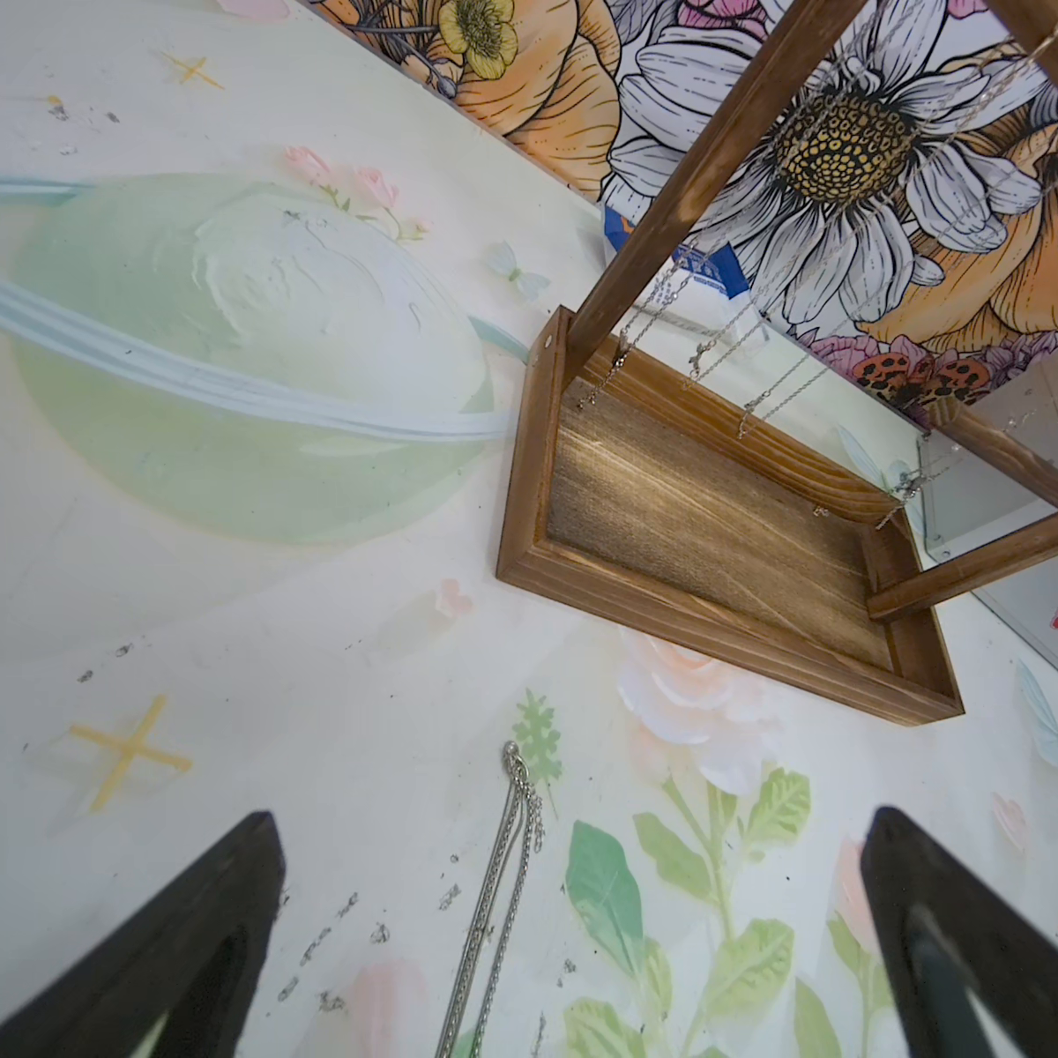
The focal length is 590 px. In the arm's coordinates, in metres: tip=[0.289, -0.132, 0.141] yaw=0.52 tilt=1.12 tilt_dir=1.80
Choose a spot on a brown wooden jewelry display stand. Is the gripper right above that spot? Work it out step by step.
Brown wooden jewelry display stand: at (689, 531)
Spot straight below the gripper: (369, 883)
Error right in the picture ≈ 0.158 m
Error up in the picture ≈ 0.175 m
Picture right, in the arm's axes = (cos(yaw), sin(yaw)) = (cos(0.52), sin(0.52)) = (0.868, 0.497)
Picture up, in the arm's axes = (-sin(yaw), cos(yaw)) = (-0.497, 0.868)
Move = error right * picture right + error up * picture up = 0.158 * (0.868, 0.497) + 0.175 * (-0.497, 0.868) = (0.050, 0.230) m
Goal = tip + move = (0.289, -0.132) + (0.050, 0.230) = (0.339, 0.098) m
Length of the move = sqrt(0.050^2 + 0.230^2) = 0.235 m
Lined up (within 0.02 m)? 0.235 >= 0.02, so no
